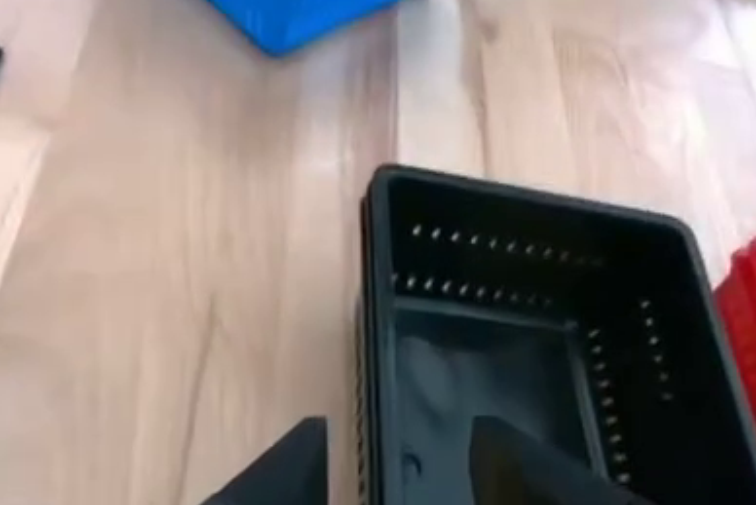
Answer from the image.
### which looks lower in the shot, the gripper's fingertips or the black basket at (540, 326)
the gripper's fingertips

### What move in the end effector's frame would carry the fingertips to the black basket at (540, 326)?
6.7 cm right, then 2.8 cm down, then 13.3 cm forward

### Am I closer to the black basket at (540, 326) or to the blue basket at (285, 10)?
the black basket

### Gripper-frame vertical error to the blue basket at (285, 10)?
8.8 cm up

